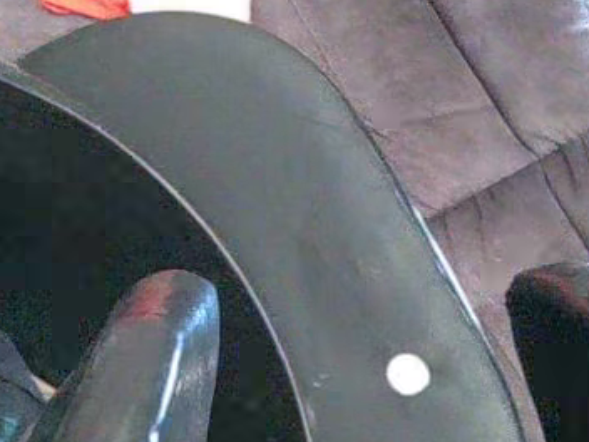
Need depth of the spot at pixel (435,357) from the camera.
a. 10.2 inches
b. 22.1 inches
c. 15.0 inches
c.
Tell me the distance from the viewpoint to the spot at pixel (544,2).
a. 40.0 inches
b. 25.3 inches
a.
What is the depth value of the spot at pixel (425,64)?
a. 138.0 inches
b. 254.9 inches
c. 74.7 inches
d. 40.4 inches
d.
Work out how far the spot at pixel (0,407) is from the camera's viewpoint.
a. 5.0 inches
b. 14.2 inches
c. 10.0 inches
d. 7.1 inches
b.
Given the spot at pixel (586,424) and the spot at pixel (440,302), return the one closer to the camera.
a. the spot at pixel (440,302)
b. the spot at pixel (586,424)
b.
